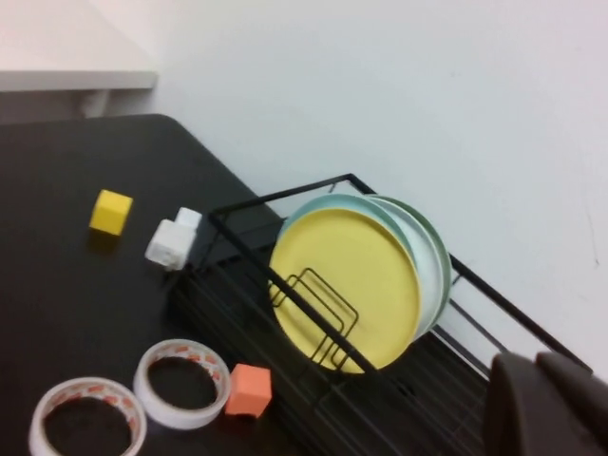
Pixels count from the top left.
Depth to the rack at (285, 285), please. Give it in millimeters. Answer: 580 mm
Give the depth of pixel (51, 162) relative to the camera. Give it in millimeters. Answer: 741 mm
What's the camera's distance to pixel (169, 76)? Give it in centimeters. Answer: 103.3 cm
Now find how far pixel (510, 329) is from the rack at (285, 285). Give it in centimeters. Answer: 34.9 cm
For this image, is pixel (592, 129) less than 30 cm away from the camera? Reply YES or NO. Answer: NO
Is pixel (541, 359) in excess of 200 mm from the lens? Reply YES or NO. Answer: NO
